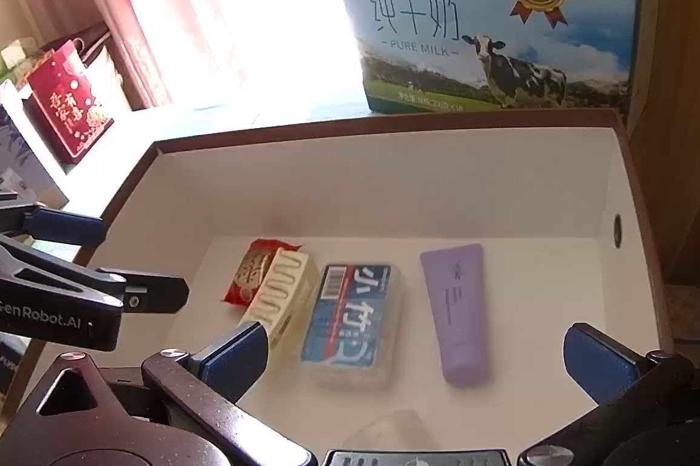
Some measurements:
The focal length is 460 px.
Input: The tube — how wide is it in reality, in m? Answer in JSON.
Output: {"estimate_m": 0.034}
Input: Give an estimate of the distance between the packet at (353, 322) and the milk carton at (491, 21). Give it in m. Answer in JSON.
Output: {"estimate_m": 0.245}
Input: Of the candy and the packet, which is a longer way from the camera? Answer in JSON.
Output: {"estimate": "candy"}
